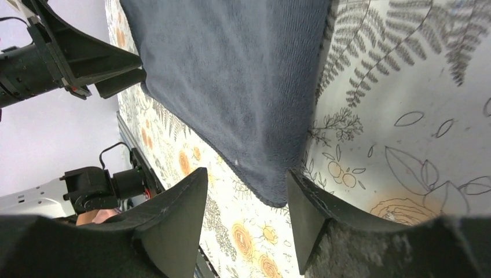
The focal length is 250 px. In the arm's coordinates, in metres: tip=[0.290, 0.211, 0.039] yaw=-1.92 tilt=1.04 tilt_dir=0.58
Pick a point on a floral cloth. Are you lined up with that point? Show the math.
Floral cloth: pixel (398, 152)
Going straight down, the gripper lands at: (283, 159)
Gap right in the picture ≈ 0.063 m
Gap up in the picture ≈ 0.022 m
Picture right, in the arm's axes = (cos(yaw), sin(yaw)) = (cos(-1.92), sin(-1.92)) = (-0.342, -0.940)
Picture up, in the arm's axes = (-sin(yaw), cos(yaw)) = (0.940, -0.342)
Move = gap right × picture right + gap up × picture up = 0.063 × (-0.342, -0.940) + 0.022 × (0.940, -0.342) = (-0.001, -0.067) m
Target = tip + move = (0.290, 0.211) + (-0.001, -0.067) = (0.289, 0.144) m
Length of the move = √((-0.001)² + (-0.067)²) = 0.067 m
Lined up (within 0.02 m)? 0.067 ≥ 0.02, so no
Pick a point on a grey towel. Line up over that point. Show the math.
Grey towel: pixel (229, 51)
Going straight down, the gripper lands at: (283, 159)
Gap right in the picture ≈ -0.065 m
Gap up in the picture ≈ 0.067 m
Picture right, in the arm's axes = (cos(yaw), sin(yaw)) = (cos(-1.92), sin(-1.92)) = (-0.342, -0.940)
Picture up, in the arm's axes = (-sin(yaw), cos(yaw)) = (0.940, -0.342)
Move = gap right × picture right + gap up × picture up = -0.065 × (-0.342, -0.940) + 0.067 × (0.940, -0.342) = (0.085, 0.038) m
Target = tip + move = (0.290, 0.211) + (0.085, 0.038) = (0.375, 0.249) m
Length of the move = √(0.085² + 0.038²) = 0.093 m
Lined up already (within 0.02 m)? 0.093 ≥ 0.02, so no
